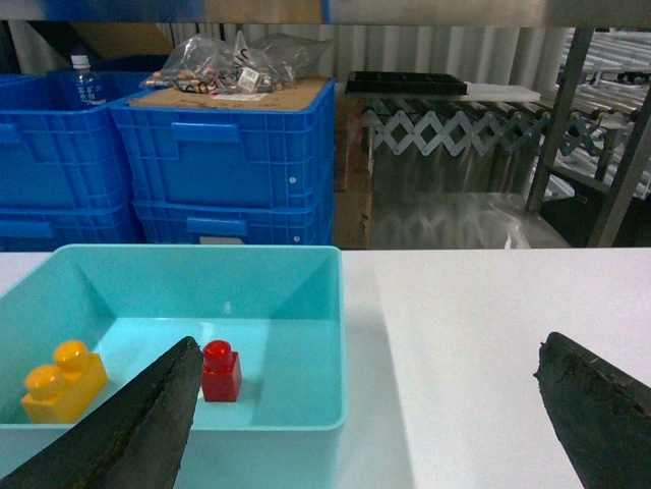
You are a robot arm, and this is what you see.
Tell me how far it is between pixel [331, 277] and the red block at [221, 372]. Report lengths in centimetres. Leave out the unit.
15.8
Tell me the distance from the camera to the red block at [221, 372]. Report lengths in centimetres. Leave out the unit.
37.0
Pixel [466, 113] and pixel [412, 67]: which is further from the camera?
pixel [412, 67]
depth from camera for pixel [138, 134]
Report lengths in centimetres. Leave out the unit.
63.2
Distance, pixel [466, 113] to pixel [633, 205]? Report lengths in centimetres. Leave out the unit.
62.0
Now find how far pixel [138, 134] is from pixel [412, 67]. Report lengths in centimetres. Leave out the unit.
164.8
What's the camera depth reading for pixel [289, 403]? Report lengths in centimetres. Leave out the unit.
38.8
